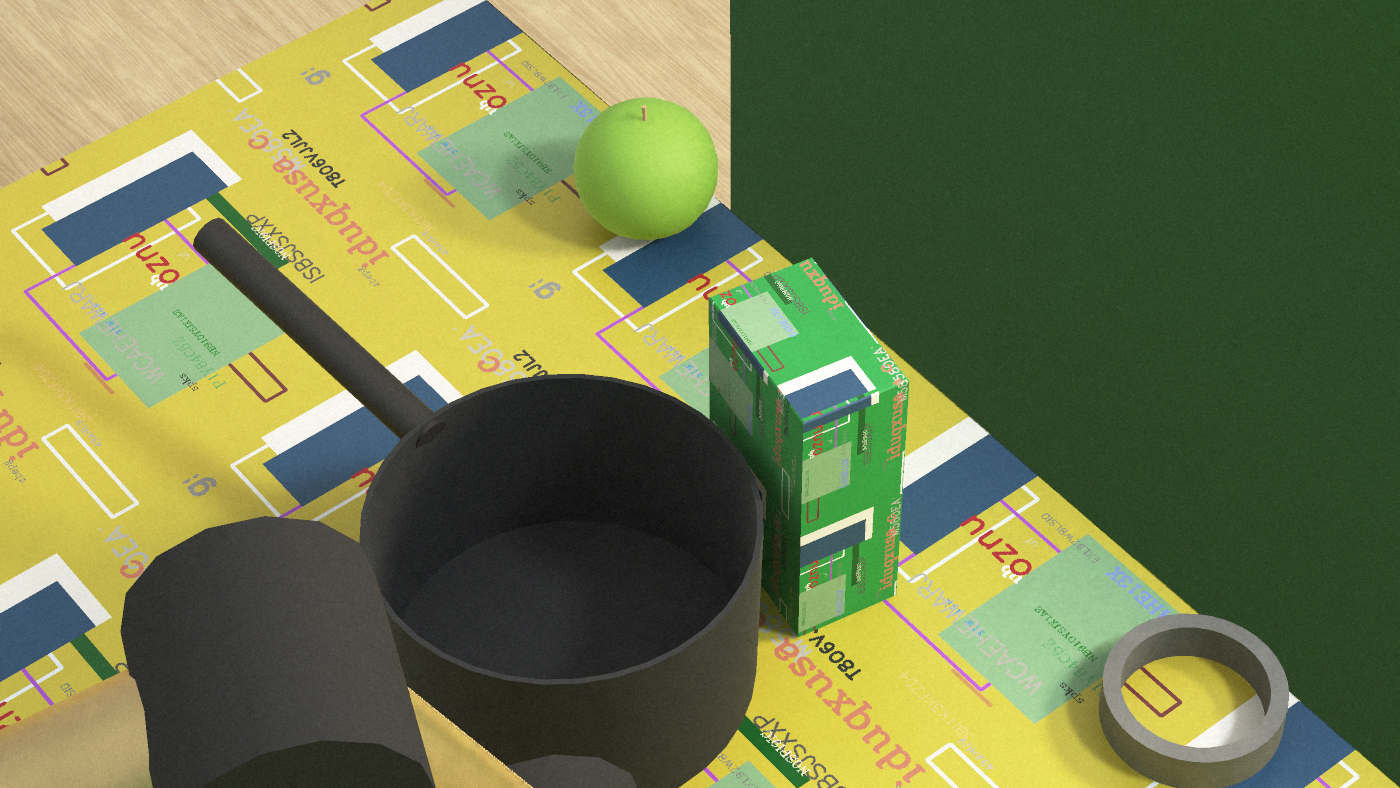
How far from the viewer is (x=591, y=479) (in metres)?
1.678

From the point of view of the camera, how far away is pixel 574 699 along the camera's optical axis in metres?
1.501

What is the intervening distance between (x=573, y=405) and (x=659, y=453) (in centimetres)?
5.2

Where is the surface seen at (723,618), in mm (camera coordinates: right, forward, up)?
(11, 1518, -108)

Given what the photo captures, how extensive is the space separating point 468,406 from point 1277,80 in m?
0.517

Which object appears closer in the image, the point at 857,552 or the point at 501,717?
the point at 501,717

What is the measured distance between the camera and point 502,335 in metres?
1.801

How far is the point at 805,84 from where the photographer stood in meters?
2.229

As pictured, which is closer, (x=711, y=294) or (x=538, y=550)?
(x=538, y=550)

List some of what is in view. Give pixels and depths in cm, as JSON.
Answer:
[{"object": "box", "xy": [813, 439], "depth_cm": 154.0}]

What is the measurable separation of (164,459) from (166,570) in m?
0.545

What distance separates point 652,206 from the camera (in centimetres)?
180.3

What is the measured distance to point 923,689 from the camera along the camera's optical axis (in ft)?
5.348

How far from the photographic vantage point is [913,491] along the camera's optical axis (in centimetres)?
172.0

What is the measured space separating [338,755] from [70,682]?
1.726 feet

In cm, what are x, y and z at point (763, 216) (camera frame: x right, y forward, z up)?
(4.8, 237.5, 13.4)

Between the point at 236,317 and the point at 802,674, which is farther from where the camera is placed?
the point at 236,317

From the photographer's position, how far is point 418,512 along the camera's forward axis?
1.637 meters
